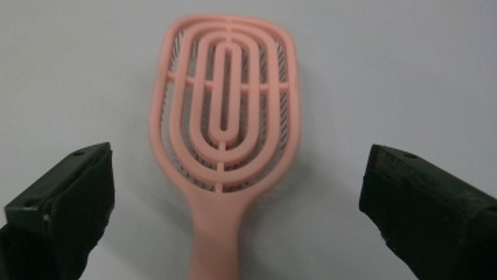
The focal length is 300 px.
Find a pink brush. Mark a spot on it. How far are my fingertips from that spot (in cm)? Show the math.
Where the fingertips would meet: pixel (230, 160), depth ≈ 11.2 cm
Pink brush: pixel (224, 119), depth ≈ 15.2 cm
Ahead = object depth − fingertip depth = 15.2 − 11.2 = 4.0 cm
Right of the fingertips ≈ 0.0 cm
Down from the fingertips ≈ -1.9 cm
Straight-line distance = √(ahead² + right² + down²) = √(4.0² + 0.0² + (-1.9)²) = 4.4 cm
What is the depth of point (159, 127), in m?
0.14
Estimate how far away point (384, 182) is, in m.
0.08
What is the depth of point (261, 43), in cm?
16.4
